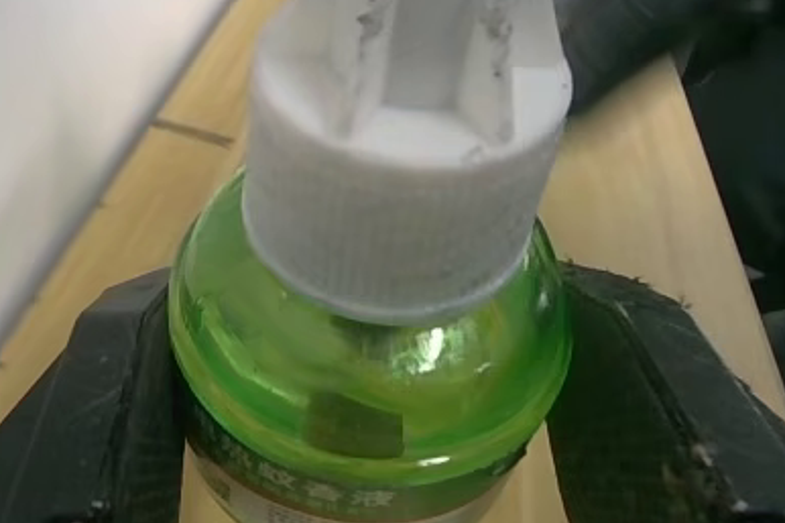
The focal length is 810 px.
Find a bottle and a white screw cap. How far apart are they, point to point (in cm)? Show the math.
Bottle: pixel (369, 330), depth ≈ 6.7 cm
White screw cap: pixel (409, 88), depth ≈ 5.9 cm
Offset across the image ≈ 1.9 cm
Depth offset = 6.7 - 5.9 = 0.8 cm
Total distance = sqrt(offset across the image^2 + depth offset^2) = sqrt(1.9^2 + 0.8^2) = 2.1 cm
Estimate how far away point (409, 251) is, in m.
0.06
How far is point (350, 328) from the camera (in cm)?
6.8
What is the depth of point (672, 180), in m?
0.39
